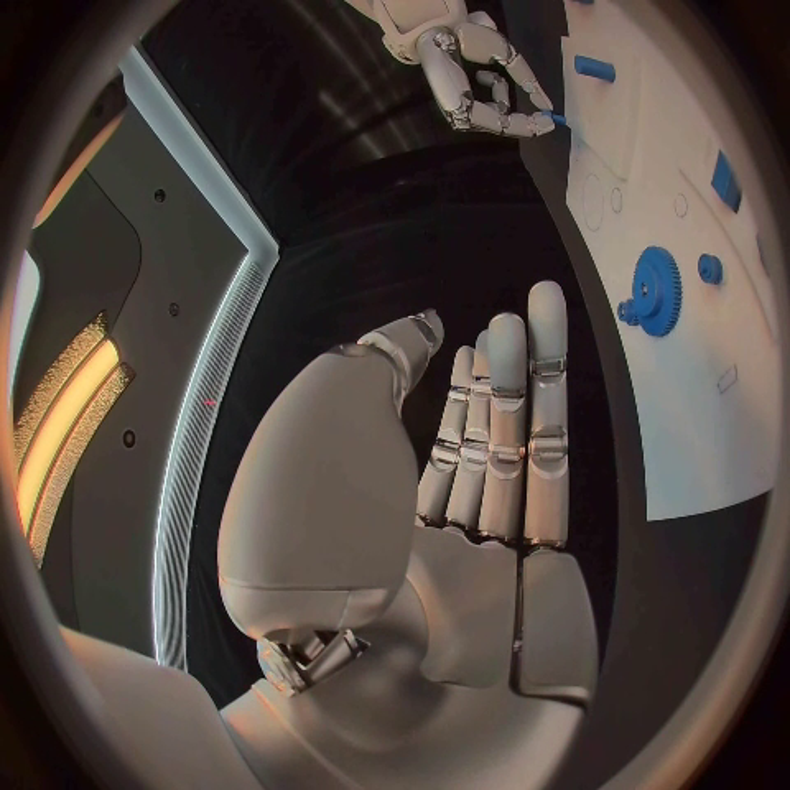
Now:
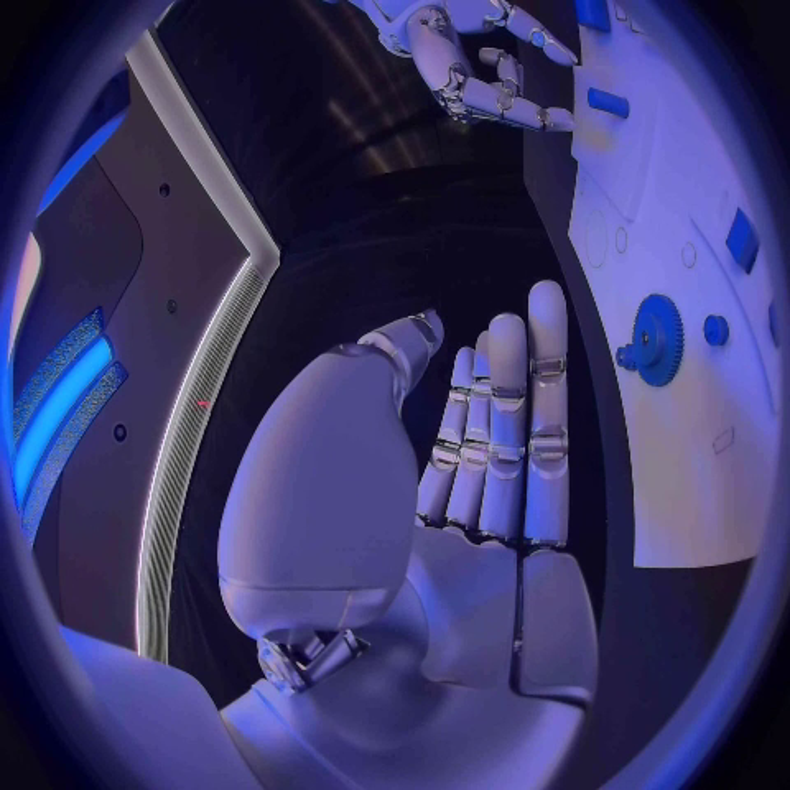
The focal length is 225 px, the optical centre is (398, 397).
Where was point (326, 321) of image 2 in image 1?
[329, 310]
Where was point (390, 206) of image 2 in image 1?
[387, 191]
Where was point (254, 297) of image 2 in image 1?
[255, 293]
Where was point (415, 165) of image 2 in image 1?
[409, 148]
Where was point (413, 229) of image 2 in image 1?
[411, 212]
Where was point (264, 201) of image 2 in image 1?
[260, 197]
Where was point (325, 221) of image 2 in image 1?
[322, 211]
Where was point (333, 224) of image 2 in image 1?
[330, 214]
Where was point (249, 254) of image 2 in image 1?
[248, 250]
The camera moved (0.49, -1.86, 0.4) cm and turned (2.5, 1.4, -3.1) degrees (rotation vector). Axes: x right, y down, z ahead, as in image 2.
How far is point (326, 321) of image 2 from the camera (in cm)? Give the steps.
In image 1: (329, 310)
Lens distortion: too large to triangulate
Estimated depth ≈ 102.7 cm
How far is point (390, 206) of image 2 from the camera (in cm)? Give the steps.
In image 1: (387, 191)
Lens distortion: too large to triangulate
Estimated depth ≈ 116.3 cm
